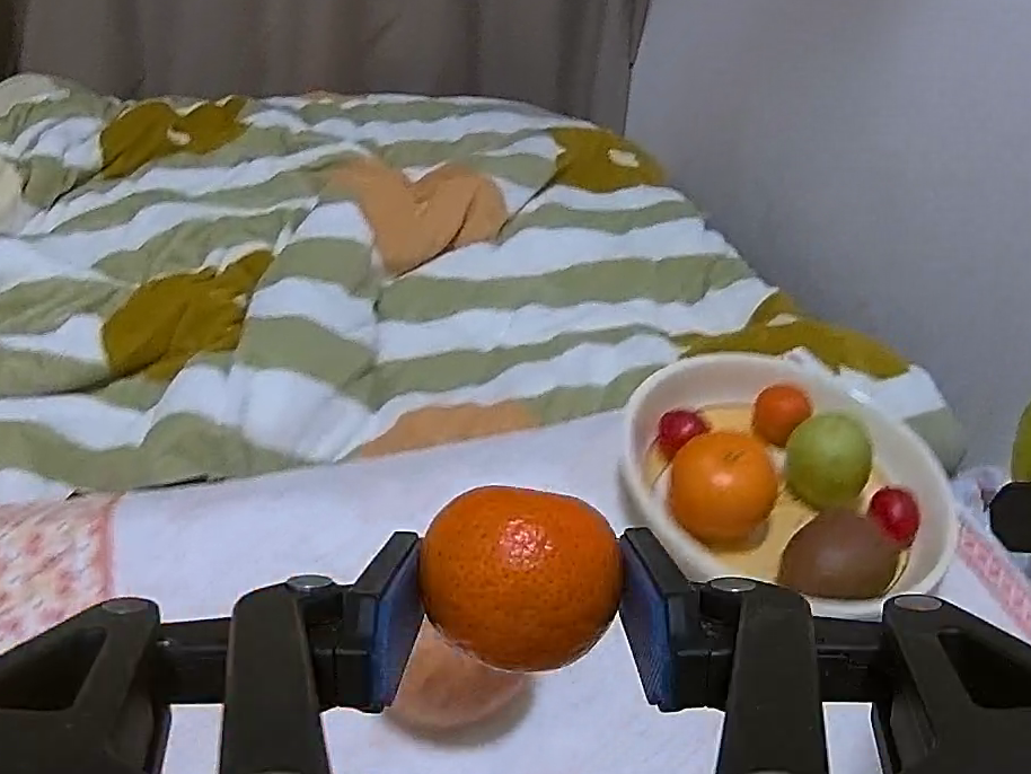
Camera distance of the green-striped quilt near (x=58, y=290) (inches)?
Roughly 30.1 in.
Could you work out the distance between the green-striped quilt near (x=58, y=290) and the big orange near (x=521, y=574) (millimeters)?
Close to 802 mm.
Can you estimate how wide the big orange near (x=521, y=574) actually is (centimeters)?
Maybe 3.3 cm.
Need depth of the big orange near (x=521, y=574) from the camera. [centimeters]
12.9 cm or so.
